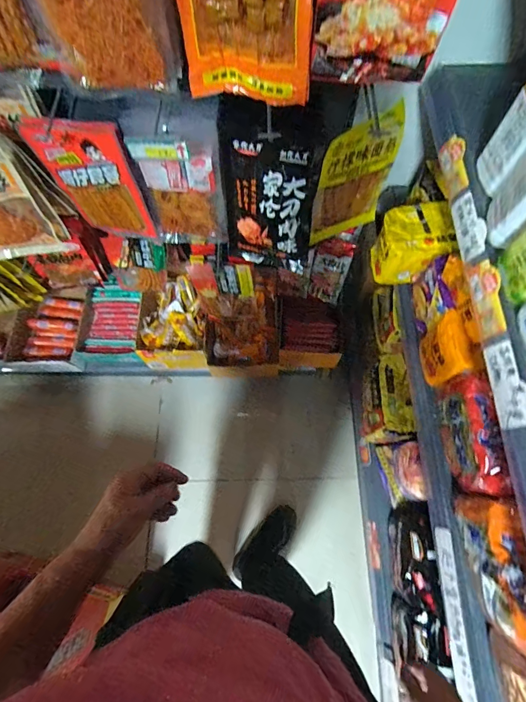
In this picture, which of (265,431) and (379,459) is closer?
(379,459)

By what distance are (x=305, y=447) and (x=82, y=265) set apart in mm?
989

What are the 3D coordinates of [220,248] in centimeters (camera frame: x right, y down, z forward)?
(-10.4, -24.7, 88.5)

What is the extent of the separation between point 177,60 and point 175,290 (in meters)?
0.828

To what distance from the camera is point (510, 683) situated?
57.4 centimetres

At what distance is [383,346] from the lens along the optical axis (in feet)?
3.767

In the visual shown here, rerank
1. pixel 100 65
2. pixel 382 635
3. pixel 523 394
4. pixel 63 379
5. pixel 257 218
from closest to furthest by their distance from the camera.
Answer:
1. pixel 100 65
2. pixel 523 394
3. pixel 257 218
4. pixel 382 635
5. pixel 63 379

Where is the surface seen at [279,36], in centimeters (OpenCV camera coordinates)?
(1.9, -37.4, 43.6)

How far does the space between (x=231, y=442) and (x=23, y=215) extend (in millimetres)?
998

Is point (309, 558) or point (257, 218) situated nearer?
point (257, 218)

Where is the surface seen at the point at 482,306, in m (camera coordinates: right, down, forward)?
(0.345, -0.070, 0.577)

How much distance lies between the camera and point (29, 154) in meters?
0.662

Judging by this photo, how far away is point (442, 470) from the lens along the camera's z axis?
774 mm

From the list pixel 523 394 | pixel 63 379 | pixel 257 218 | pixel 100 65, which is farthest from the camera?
pixel 63 379

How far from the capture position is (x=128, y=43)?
435 mm

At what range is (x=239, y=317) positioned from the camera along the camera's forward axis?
3.658ft

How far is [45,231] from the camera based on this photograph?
761mm

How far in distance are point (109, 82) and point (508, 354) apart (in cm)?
65.6

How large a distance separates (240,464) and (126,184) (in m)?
1.038

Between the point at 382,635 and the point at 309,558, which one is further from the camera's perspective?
the point at 309,558

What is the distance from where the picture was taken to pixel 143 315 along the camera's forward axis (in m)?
1.228

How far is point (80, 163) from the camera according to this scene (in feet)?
2.122

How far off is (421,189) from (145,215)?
691 mm
